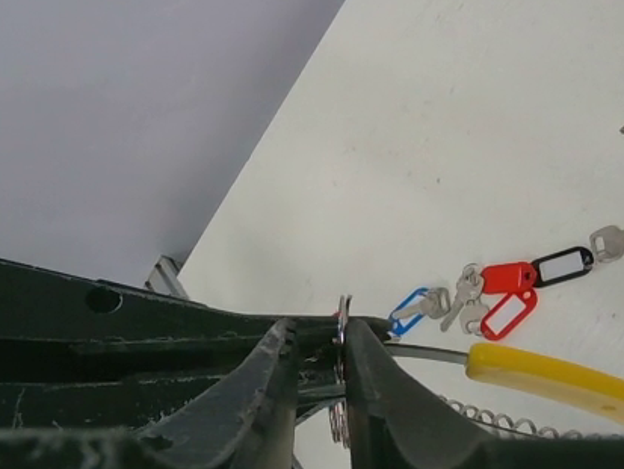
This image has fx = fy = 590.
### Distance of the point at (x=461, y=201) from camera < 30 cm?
no

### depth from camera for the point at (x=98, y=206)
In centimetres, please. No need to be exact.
75 cm from the camera.

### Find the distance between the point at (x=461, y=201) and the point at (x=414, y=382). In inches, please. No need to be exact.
They're about 16 in apart.

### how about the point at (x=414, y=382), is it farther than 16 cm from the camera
no

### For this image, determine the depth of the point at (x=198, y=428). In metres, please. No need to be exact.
Looks like 0.08 m.

